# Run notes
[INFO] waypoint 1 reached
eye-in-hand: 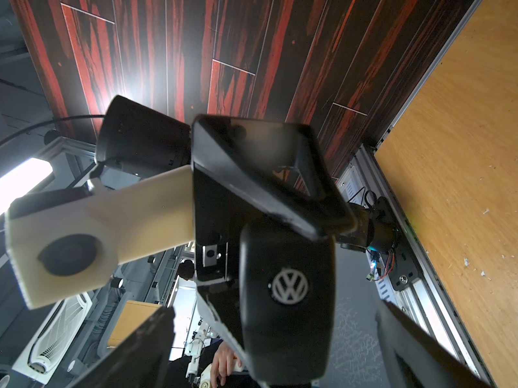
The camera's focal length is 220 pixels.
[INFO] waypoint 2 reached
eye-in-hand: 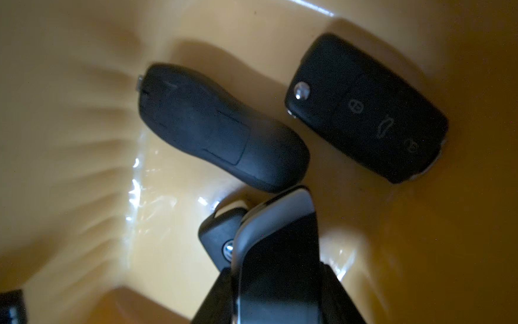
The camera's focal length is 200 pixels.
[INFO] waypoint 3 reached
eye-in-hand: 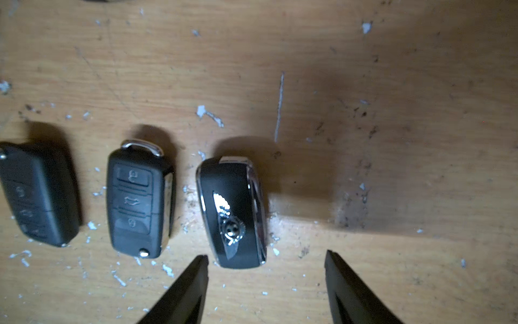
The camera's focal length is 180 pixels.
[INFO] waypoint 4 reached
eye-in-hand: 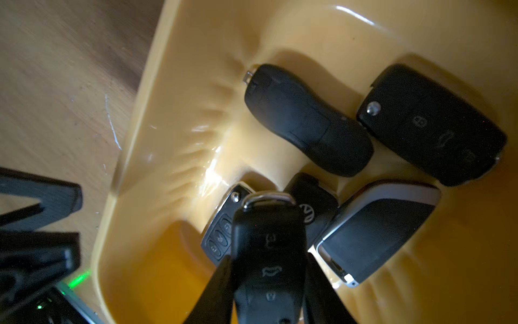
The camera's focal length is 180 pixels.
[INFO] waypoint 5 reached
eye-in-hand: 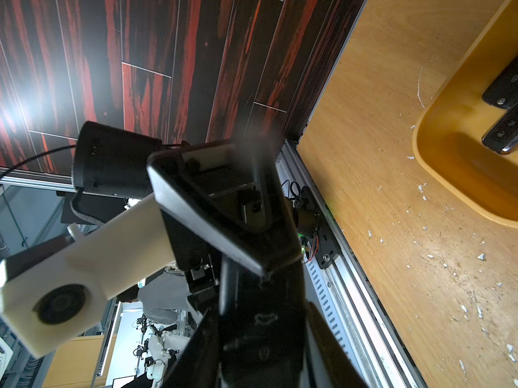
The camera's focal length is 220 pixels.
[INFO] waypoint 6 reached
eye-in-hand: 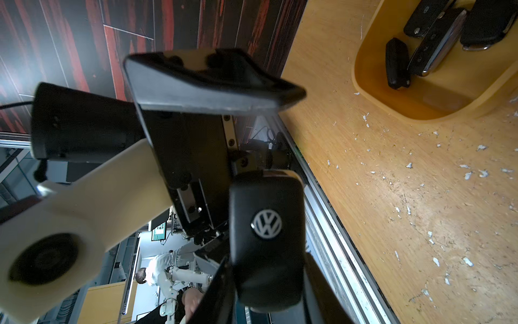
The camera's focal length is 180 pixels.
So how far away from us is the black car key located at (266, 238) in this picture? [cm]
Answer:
Around 7.9 cm.
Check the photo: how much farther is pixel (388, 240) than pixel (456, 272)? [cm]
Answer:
It's 6.8 cm deeper.
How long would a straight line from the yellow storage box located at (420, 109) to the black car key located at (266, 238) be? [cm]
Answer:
26.3 cm or so.
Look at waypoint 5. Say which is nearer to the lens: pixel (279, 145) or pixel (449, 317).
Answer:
Closer: pixel (449, 317)
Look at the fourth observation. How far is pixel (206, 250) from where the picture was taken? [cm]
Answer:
About 13.9 cm.
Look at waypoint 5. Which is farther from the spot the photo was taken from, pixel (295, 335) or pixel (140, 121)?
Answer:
It's pixel (140, 121).
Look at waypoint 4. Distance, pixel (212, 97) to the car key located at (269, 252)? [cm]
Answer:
They're about 7.8 cm apart.
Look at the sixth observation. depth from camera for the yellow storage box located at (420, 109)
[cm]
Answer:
The yellow storage box located at (420, 109) sits about 22.7 cm away.
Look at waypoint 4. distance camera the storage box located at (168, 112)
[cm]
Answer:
It's 8.1 cm away.
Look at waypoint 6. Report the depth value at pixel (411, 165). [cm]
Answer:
Pixel (411, 165) sits about 24.9 cm away.
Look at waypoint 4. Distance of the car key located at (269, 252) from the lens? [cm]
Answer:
Roughly 7.2 cm.
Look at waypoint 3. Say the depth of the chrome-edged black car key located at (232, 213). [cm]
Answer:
Maybe 9.2 cm.
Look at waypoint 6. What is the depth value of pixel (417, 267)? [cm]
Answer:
Depth: 23.7 cm.
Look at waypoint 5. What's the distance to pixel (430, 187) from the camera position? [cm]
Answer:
Close to 31.0 cm.
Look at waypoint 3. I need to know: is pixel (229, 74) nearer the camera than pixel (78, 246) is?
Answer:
Yes.
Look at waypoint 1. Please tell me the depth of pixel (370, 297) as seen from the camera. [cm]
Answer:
Around 48.9 cm.
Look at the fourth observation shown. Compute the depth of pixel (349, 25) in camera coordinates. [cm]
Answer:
9.6 cm.
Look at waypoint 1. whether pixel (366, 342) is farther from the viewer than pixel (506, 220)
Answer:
Yes.
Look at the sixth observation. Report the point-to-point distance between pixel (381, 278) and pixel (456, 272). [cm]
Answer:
approx 9.7 cm
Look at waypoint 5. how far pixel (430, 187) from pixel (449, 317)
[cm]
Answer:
Roughly 15.5 cm in a straight line.
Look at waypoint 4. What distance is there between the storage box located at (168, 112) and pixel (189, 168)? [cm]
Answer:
The distance is about 4.8 cm.
